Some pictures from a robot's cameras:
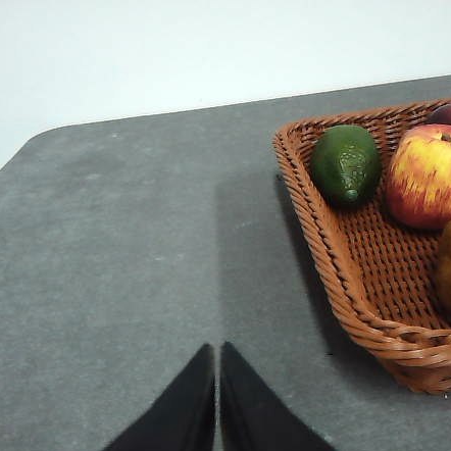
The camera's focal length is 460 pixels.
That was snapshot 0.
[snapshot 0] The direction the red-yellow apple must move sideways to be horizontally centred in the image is left.
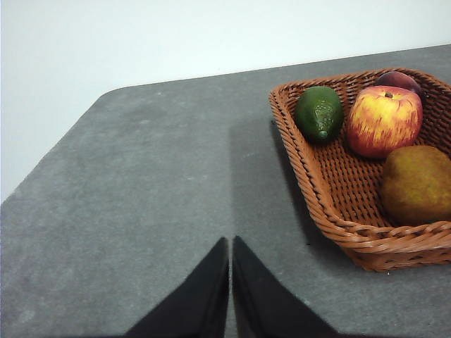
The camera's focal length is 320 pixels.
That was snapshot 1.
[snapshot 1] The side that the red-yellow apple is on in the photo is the right.
